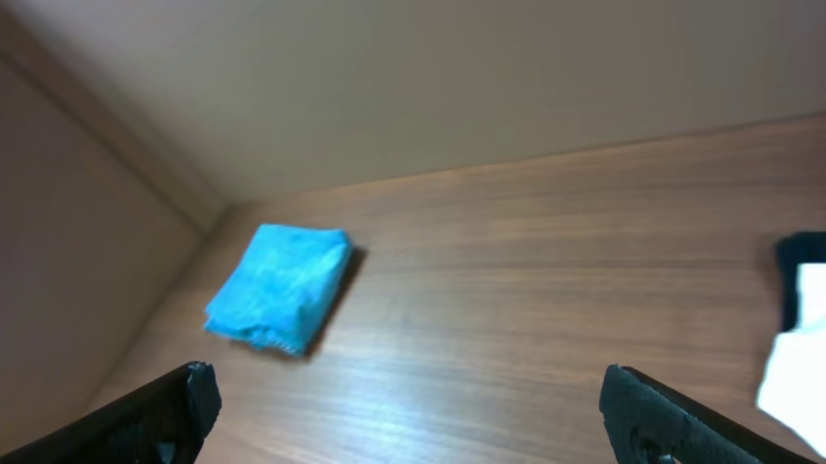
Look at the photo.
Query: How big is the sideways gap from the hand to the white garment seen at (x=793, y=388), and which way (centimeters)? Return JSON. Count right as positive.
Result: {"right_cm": 32.7}
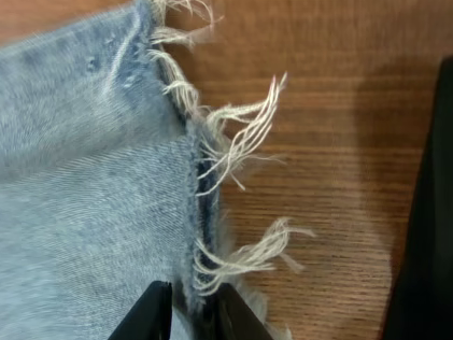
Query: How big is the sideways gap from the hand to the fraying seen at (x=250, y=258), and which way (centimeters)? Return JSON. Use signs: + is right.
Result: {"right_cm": 2.3}
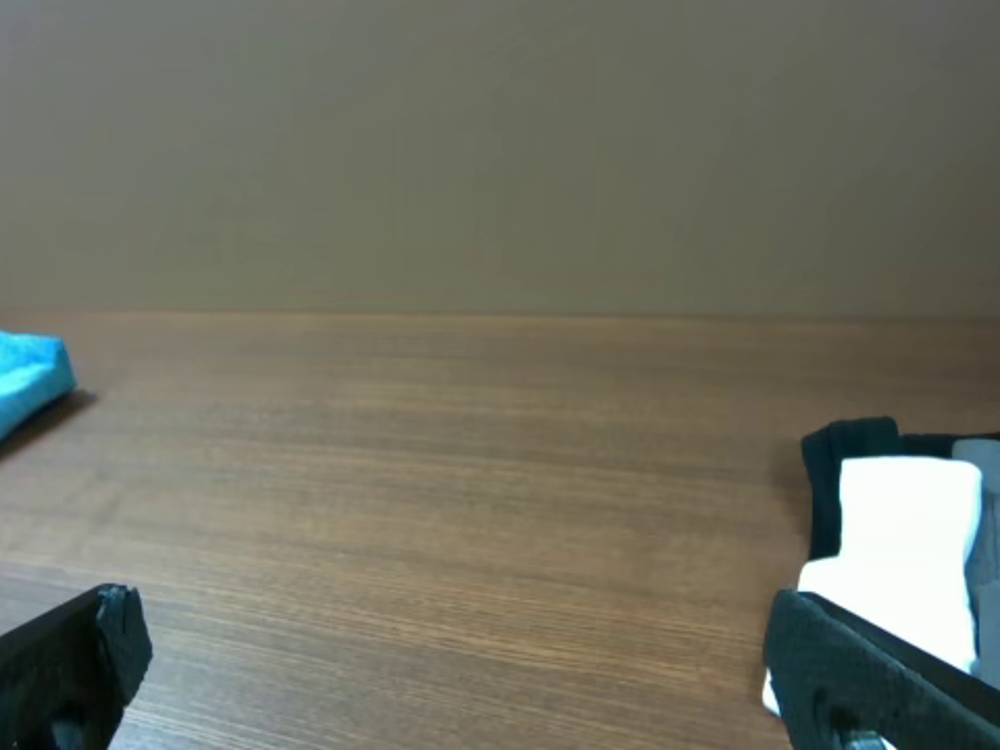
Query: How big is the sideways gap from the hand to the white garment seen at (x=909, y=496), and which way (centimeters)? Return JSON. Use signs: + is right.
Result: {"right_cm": 21.1}
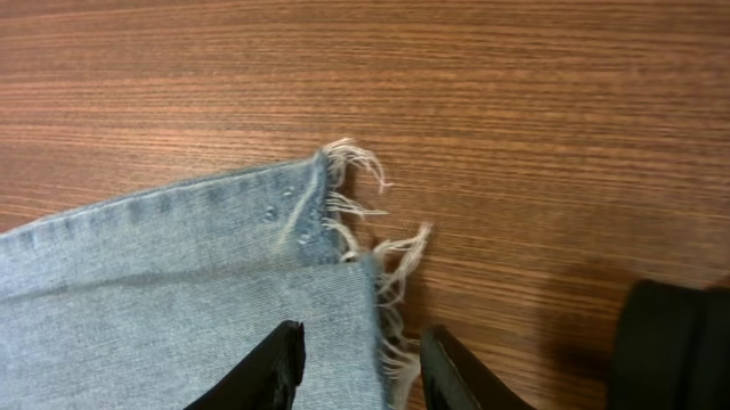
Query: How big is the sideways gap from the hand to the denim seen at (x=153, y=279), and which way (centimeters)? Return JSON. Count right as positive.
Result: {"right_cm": -9.2}
